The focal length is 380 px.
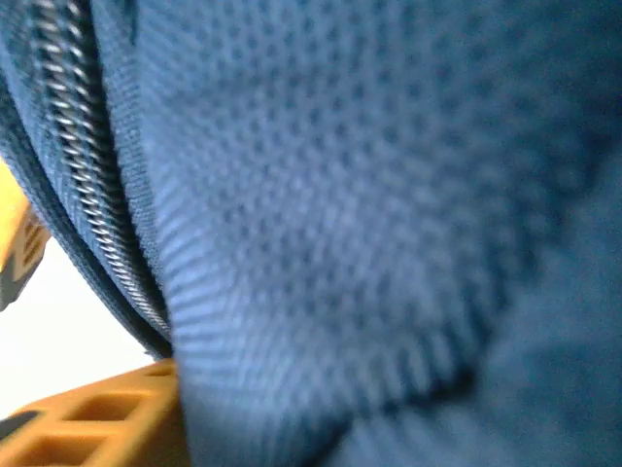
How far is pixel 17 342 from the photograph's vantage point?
0.572 meters

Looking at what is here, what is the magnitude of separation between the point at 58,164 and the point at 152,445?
58 mm

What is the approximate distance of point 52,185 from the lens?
0.081 metres

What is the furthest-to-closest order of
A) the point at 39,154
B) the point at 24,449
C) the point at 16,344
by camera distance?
the point at 16,344
the point at 39,154
the point at 24,449

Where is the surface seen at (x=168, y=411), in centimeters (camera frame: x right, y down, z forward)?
(-2.5, 3.1, 6.6)

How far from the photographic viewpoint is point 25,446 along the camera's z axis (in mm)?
55

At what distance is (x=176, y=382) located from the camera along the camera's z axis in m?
0.074

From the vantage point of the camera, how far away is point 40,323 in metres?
0.583

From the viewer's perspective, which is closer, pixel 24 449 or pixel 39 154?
pixel 24 449

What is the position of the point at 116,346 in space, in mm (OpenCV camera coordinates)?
(-337, 196, 646)

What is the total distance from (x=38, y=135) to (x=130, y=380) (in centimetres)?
5.2

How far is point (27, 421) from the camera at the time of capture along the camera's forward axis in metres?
0.061

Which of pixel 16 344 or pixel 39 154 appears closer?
pixel 39 154

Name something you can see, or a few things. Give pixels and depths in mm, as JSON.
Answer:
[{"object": "zipper", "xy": [87, 175], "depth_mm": 79}]

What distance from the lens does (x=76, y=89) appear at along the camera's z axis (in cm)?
7.0

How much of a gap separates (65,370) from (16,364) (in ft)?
0.220

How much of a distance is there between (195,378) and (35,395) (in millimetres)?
717

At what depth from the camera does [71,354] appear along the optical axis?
2.011 feet
